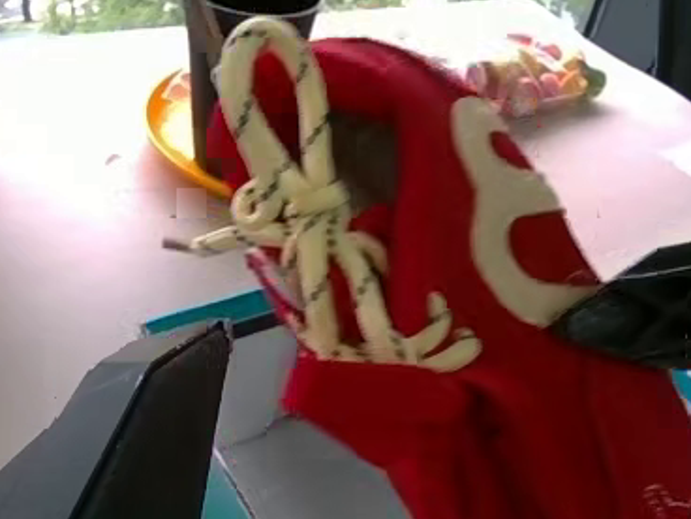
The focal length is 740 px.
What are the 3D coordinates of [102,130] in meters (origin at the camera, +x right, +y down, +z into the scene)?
(-0.158, -0.084, 0.509)

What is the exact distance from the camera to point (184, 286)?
0.407 meters

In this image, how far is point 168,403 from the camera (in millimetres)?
81

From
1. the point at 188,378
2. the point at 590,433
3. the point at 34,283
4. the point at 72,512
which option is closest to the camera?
the point at 72,512

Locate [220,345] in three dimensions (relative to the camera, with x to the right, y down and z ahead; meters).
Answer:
(-0.017, 0.012, 0.103)

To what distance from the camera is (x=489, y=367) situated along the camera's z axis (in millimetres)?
148

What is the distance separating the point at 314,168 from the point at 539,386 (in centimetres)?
6.3

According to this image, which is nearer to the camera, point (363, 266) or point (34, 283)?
point (363, 266)

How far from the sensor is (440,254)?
0.486ft

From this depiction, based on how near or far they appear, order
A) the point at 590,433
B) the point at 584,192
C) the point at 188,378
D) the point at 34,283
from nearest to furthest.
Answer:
the point at 188,378 < the point at 590,433 < the point at 34,283 < the point at 584,192

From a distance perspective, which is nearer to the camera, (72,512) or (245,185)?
(72,512)

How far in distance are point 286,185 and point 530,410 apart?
0.217 ft

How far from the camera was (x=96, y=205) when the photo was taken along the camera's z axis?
449 mm

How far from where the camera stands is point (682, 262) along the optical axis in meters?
0.143

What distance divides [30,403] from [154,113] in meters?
0.234

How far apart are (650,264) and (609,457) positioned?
0.133 ft

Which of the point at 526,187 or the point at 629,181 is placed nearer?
the point at 526,187

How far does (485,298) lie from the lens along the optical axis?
150 millimetres

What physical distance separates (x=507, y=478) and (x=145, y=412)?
3.83 inches

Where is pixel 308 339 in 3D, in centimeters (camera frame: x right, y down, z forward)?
(-0.7, 1.6, 15.2)

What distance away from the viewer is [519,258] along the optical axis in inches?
5.91

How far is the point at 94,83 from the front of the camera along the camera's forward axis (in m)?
0.554

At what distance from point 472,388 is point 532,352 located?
0.015 meters
